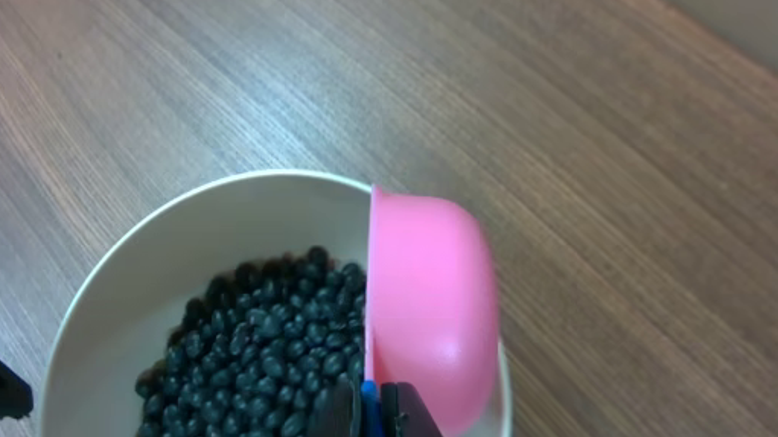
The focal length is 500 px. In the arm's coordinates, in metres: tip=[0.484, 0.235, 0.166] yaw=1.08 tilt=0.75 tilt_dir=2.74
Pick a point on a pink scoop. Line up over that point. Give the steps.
Pink scoop: pixel (431, 305)
Where the gripper would land: (376, 406)
Gap right in the image ≈ 0.011 m
Gap up in the image ≈ 0.023 m
Image right, in the arm's axes = (cos(yaw), sin(yaw)) = (cos(1.08), sin(1.08)) = (0.471, 0.882)
Image up, in the arm's axes = (-sin(yaw), cos(yaw)) = (-0.882, 0.471)
Move = gap right × image right + gap up × image up = 0.011 × (0.471, 0.882) + 0.023 × (-0.882, 0.471) = (-0.015, 0.021) m
New position = tip + move = (0.484, 0.235) + (-0.015, 0.021) = (0.469, 0.256) m
Distance to move = √((-0.015)² + 0.021²) = 0.026 m
Lined up before moving (within 0.02 m)? 0.026 ≥ 0.02, so no
